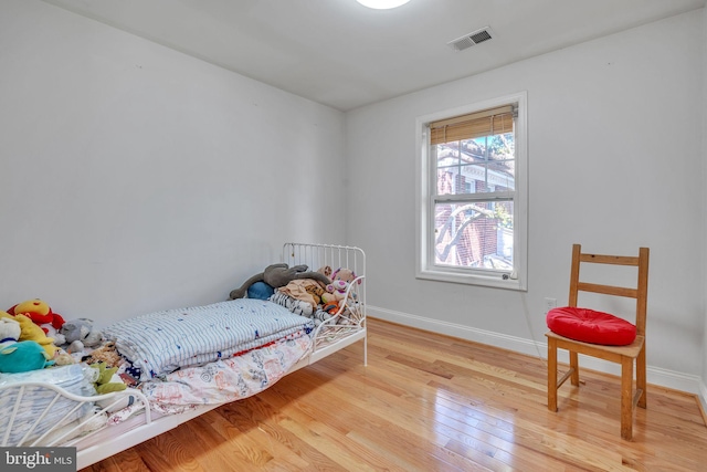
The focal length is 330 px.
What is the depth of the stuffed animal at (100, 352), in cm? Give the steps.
Opposite edges: (83, 360), (121, 360)
Actual size ≈ 19.1 cm
Size in pixels = 121 - 83 = 38 px
Distance = focal length · actual size / size in pixels = 330 · 19.1 / 38 = 165.9 cm
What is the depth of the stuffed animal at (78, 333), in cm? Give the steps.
Opposite edges: (59, 334), (102, 334)
Actual size ≈ 23.7 cm
Size in pixels = 102 - 59 = 43 px
Distance = focal length · actual size / size in pixels = 330 · 23.7 / 43 = 181.9 cm
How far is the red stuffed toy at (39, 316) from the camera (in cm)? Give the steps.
Opposite edges: (15, 304), (61, 328)
Actual size ≈ 27.2 cm
Size in pixels = √((61 - 15)² + (328 - 304)²) = 52 px
Distance = focal length · actual size / size in pixels = 330 · 27.2 / 52 = 172.6 cm
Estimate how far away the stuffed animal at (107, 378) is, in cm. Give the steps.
Opposite edges: (94, 389), (126, 384)
Actual size ≈ 12.9 cm
Size in pixels = √((126 - 94)² + (389 - 384)²) = 32 px
Distance = focal length · actual size / size in pixels = 330 · 12.9 / 32 = 133.0 cm
